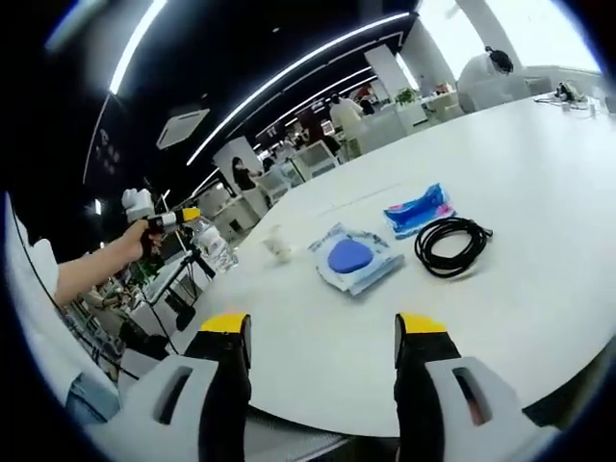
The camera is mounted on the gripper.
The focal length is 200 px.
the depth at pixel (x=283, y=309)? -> The depth is 0.36 meters.
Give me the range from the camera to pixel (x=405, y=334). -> Depth: 0.08 meters.
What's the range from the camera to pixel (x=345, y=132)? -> Roughly 2.71 meters from the viewpoint.
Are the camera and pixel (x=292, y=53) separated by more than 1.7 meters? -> Yep
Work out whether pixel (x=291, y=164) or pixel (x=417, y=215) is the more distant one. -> Pixel (x=291, y=164) is the more distant one.
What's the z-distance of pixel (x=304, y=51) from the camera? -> Close to 3.06 meters.
